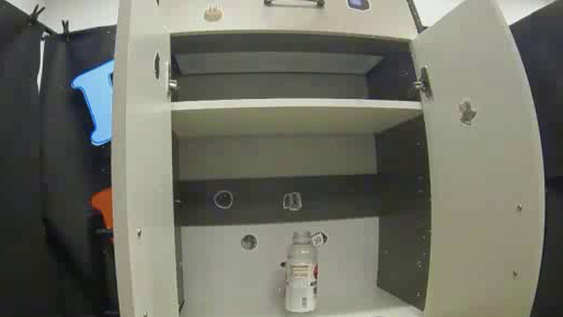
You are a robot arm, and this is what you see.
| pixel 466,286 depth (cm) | 40.3 |
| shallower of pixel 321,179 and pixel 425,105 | pixel 425,105 |
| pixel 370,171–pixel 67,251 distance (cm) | 90.8 |
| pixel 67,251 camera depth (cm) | 89.3 |
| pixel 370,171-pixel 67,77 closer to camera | pixel 370,171 |
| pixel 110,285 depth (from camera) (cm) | 91.1 |
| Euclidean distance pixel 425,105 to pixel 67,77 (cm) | 104.1 |
